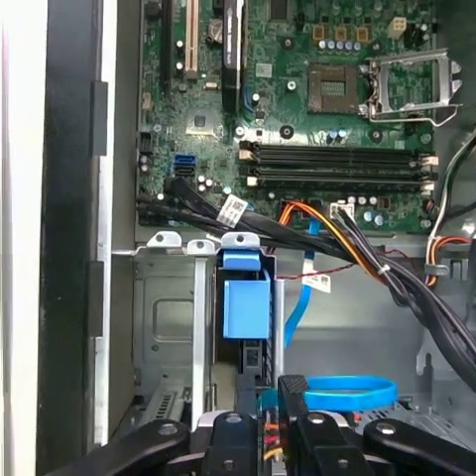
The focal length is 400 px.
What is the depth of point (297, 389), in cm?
14.8
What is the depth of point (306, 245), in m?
0.272
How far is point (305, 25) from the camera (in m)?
0.331
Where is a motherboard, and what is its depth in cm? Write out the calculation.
Location: (258, 88)
Opposite edges: (140, 116), (418, 116)
Span in pixels = 418 - 140 = 278 px
Actual span ≈ 23.0 cm
Depth = focal length × actual span / span in pixels = 400 × 23.0 / 278 = 33.1 cm
